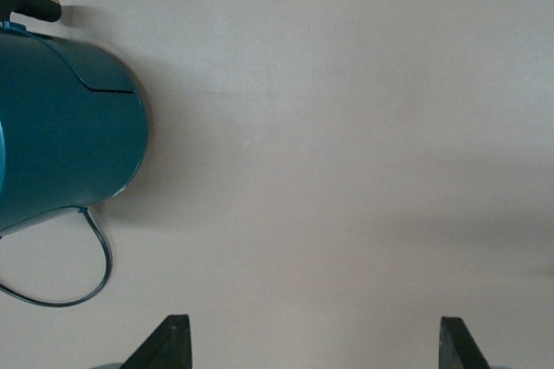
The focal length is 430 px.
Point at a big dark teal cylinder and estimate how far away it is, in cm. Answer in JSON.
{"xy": [67, 114], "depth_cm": 43.8}
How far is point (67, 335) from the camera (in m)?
0.65
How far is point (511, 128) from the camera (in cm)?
58.3
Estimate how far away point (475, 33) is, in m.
0.56
